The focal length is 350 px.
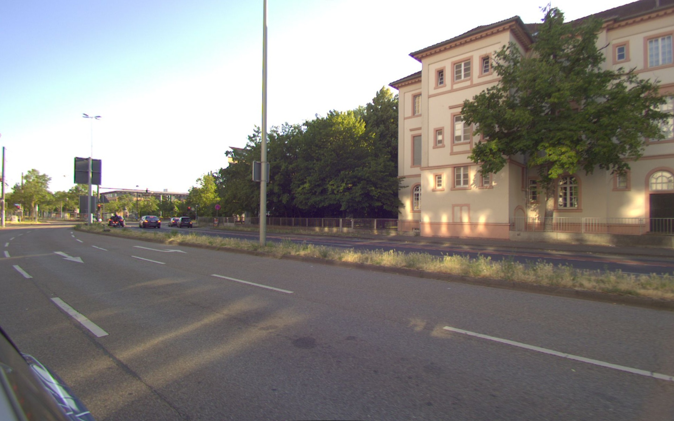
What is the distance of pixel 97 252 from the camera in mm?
14539

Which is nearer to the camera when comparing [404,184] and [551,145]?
[551,145]

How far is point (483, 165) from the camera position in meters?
18.7

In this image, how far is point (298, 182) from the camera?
32505mm

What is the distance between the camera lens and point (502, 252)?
15.4 m

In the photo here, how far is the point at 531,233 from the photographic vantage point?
20.1 metres

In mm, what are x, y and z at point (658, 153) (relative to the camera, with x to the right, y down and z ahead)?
(18299, -3016, 19630)

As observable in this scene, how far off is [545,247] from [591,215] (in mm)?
6317

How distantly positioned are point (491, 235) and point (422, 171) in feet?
30.1

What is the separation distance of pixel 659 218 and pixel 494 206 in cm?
744

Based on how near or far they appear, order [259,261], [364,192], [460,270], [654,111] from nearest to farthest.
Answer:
[460,270], [259,261], [654,111], [364,192]

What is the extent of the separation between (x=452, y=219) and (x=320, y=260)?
15.5 m

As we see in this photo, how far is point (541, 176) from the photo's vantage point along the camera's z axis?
75.7 ft

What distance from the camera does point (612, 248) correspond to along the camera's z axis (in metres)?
16.6

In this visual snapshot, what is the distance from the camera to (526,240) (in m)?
20.2

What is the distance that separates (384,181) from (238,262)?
67.9 feet

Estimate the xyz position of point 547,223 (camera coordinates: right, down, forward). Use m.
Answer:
(12.66, 0.82, 20.56)

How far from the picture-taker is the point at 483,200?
71.9 feet

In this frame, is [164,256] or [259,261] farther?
[164,256]

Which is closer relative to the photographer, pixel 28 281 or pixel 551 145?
pixel 28 281

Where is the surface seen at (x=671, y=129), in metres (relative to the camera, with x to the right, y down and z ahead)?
(18.83, -4.29, 19.43)

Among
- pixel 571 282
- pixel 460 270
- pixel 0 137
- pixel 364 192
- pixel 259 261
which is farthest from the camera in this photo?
pixel 0 137

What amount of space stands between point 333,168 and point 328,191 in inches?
86.6
